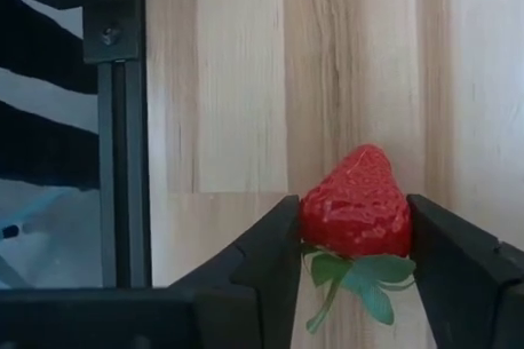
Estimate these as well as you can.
the red strawberry seen at (x=354, y=213) measured width: 3 centimeters
the red strawberry seen at (x=354, y=213) depth: 9 centimeters
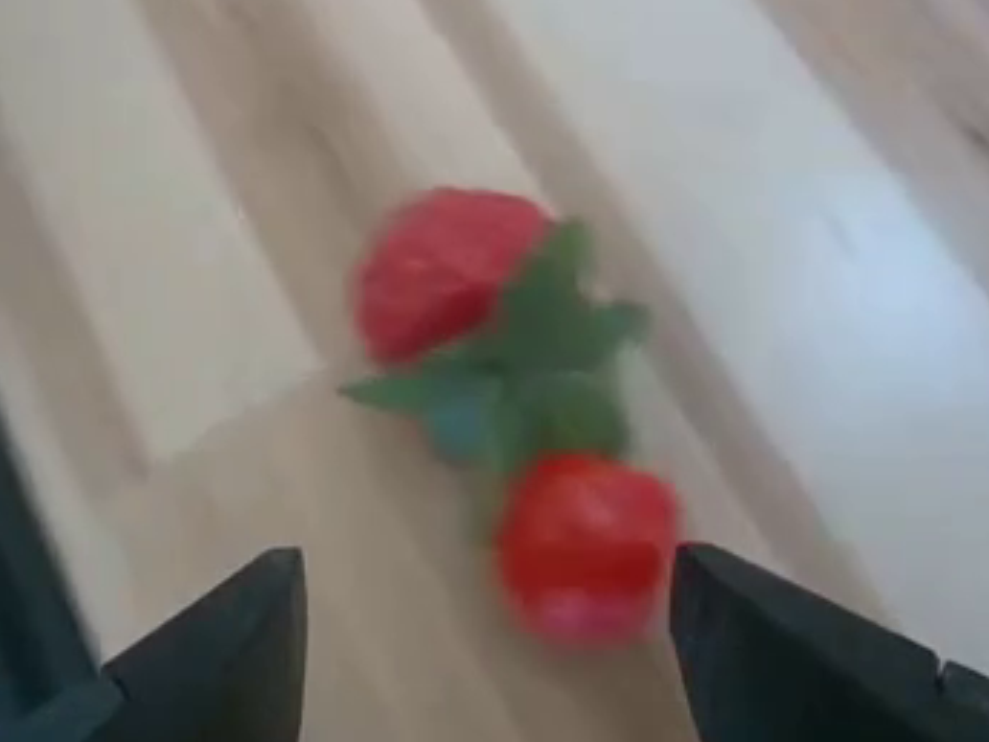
the red strawberry seen at (x=452, y=243) depth: 12 centimeters
